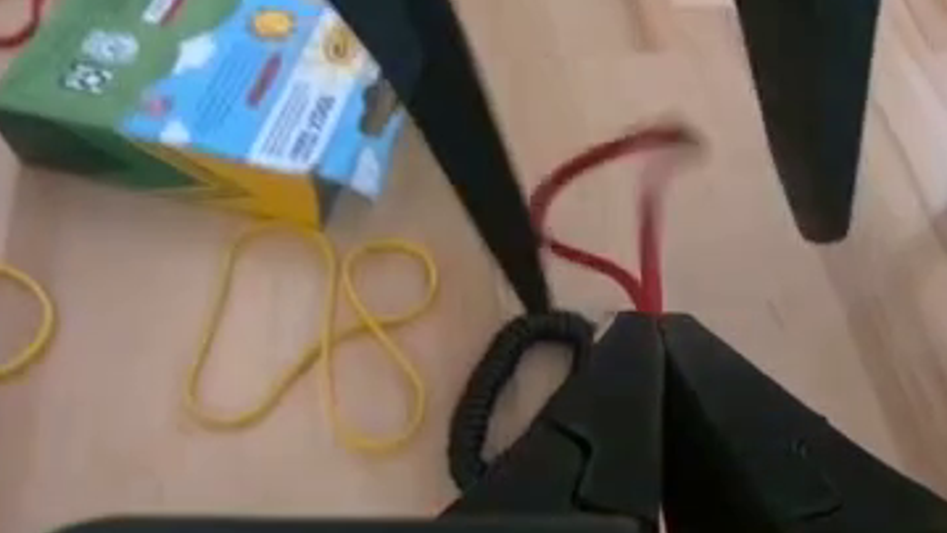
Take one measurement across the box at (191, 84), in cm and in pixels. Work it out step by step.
Real size ~ 11.3 cm
Edges: (28, 46), (400, 134)
Size in the image = sqrt((400 - 28)**2 + (134 - 46)**2) = 382 px
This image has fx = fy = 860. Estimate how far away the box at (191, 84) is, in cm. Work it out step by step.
Depth = focal length * real size / size in the image = 860 * 11.3 / 382 = 25.4 cm
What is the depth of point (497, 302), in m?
0.261
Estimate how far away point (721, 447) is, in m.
0.071
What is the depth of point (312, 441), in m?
0.227
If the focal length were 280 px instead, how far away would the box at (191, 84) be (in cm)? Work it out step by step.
Depth = focal length * real size / size in the image = 280 * 11.3 / 382 = 8.3 cm
